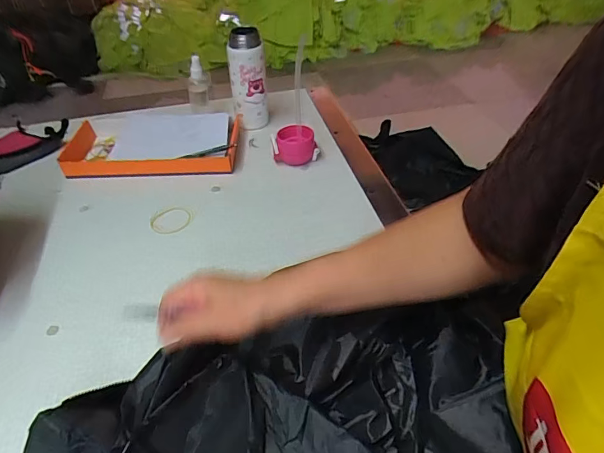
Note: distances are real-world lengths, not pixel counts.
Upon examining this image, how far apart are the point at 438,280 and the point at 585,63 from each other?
0.689ft

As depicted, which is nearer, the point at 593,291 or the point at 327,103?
the point at 593,291

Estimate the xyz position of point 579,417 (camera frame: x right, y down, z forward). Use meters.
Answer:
(0.139, 0.096, 0.223)

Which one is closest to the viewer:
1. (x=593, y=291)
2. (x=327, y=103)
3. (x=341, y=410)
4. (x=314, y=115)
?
(x=593, y=291)

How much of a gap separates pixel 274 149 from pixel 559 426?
0.574 meters

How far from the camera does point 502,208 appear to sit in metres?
0.310

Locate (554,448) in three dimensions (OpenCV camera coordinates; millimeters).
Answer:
(136, 120, 239)

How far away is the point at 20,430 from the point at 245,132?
0.603 m

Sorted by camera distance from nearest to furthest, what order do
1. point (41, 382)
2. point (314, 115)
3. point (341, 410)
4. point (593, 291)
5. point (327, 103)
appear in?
1. point (593, 291)
2. point (341, 410)
3. point (41, 382)
4. point (314, 115)
5. point (327, 103)

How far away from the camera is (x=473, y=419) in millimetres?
365

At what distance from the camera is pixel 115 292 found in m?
0.545

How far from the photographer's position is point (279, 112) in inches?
35.27

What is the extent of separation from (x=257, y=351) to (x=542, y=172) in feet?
0.992

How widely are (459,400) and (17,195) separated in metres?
0.745

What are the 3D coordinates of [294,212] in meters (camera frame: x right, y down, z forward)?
(-0.014, -0.023, 0.668)

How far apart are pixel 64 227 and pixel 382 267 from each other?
522 millimetres

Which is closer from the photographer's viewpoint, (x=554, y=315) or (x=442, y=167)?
(x=554, y=315)

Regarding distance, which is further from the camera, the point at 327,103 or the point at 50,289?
the point at 327,103

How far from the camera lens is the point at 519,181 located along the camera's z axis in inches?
11.35

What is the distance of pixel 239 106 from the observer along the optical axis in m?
0.824

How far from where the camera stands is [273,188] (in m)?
0.705

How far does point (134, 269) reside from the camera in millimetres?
573

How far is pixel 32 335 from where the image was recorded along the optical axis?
491 millimetres
